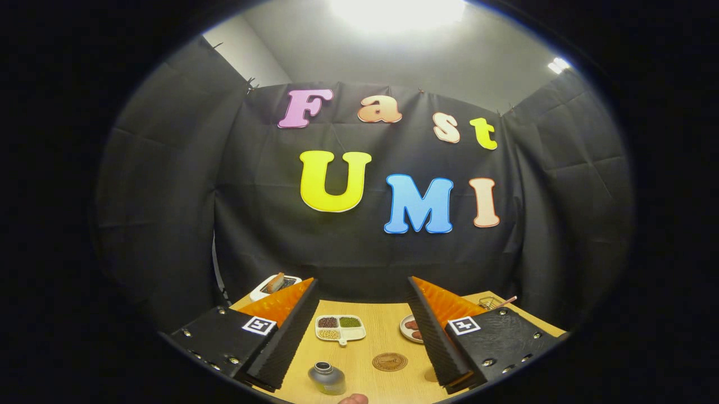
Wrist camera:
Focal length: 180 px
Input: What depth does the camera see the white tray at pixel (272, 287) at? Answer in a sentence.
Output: The z-distance from the camera to the white tray at pixel (272, 287) is 0.432 m.
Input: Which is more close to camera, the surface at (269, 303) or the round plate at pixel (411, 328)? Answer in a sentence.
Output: Looking at the surface at (269, 303) and the round plate at pixel (411, 328), what sits nearer the lens is the surface at (269, 303).
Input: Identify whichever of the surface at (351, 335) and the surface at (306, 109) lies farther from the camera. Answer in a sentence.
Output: Comparing the surface at (351, 335) with the surface at (306, 109), the object at greater depth is the surface at (306, 109).
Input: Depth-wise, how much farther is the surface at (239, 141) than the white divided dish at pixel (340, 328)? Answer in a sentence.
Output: Subtracting the depth of the white divided dish at pixel (340, 328) from that of the surface at (239, 141) gives 0.283 m.
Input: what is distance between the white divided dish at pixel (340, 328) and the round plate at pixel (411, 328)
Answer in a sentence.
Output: The distance from the white divided dish at pixel (340, 328) to the round plate at pixel (411, 328) is 0.230 m.
